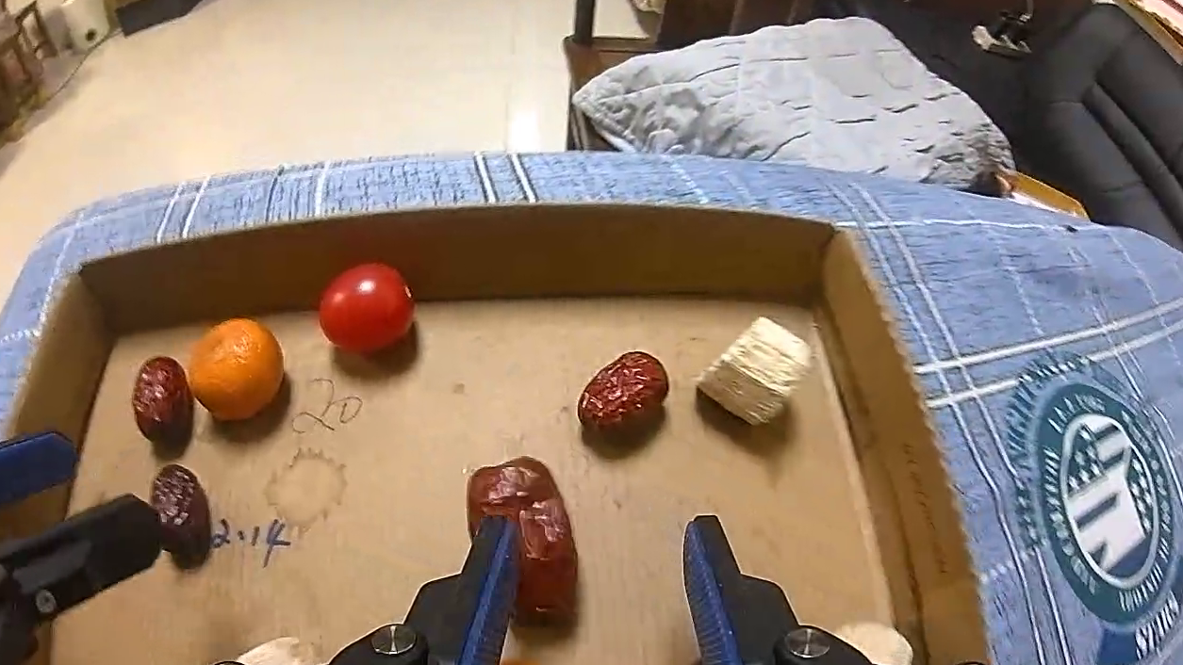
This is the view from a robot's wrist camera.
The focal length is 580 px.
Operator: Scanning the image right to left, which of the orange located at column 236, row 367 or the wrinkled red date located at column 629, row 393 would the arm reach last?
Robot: The orange.
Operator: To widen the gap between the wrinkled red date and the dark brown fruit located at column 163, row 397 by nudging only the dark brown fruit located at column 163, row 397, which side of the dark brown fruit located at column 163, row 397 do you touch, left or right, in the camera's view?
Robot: Right.
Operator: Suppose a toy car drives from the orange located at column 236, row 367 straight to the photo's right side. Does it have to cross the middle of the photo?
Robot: Yes.
